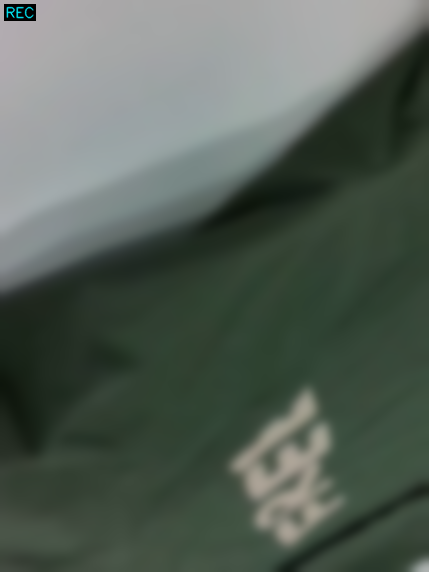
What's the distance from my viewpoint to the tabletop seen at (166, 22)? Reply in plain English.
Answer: Roughly 17.8 centimeters from the viewpoint.
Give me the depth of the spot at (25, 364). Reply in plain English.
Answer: About 20.9 centimeters from the camera.
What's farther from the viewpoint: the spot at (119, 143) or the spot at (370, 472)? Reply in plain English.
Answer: It would be the spot at (370, 472).
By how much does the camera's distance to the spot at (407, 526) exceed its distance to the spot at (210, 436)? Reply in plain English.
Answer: It's 19.6 centimeters deeper.
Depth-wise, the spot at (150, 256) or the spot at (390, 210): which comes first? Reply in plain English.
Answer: The spot at (150, 256) is closest.
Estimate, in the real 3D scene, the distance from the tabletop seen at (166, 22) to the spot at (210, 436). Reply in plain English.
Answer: My estimate is 18.8 centimeters.
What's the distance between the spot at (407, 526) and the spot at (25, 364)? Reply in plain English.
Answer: roughly 38.4 centimeters
